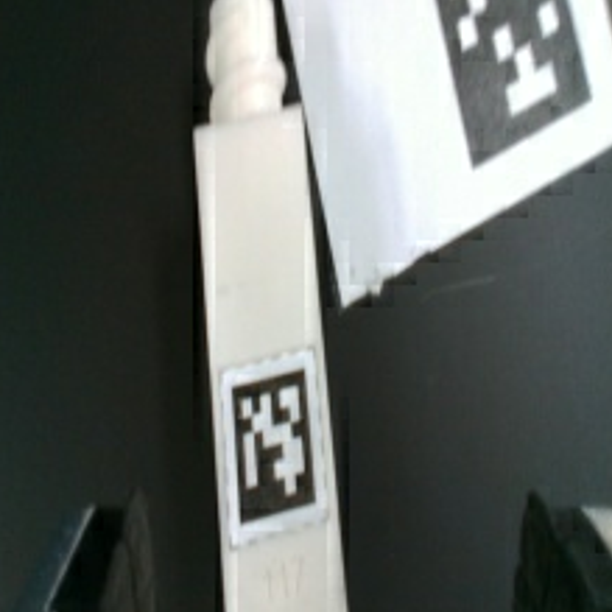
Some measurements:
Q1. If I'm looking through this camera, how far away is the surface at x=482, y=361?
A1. about 14.9 cm

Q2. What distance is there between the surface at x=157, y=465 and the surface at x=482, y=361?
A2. about 10.9 cm

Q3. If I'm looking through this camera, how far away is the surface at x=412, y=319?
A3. about 15.0 cm

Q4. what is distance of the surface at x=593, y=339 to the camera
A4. about 15.1 cm

